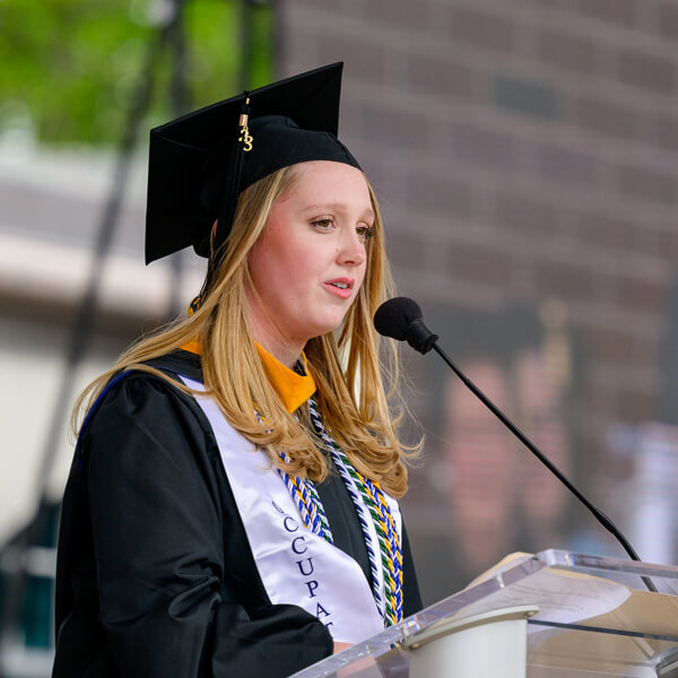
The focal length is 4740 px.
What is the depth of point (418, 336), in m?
4.477
